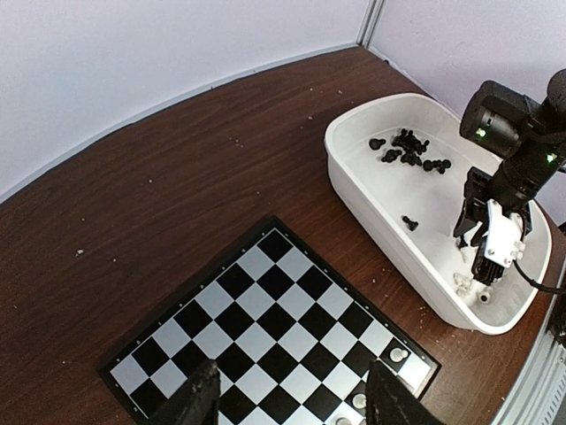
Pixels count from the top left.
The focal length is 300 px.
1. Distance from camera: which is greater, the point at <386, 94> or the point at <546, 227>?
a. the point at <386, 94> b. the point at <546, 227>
a
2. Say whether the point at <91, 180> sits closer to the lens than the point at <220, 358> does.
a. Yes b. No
b
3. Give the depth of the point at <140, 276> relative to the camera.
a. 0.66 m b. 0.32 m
b
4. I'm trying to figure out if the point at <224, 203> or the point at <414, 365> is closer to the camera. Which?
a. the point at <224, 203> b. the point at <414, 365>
b
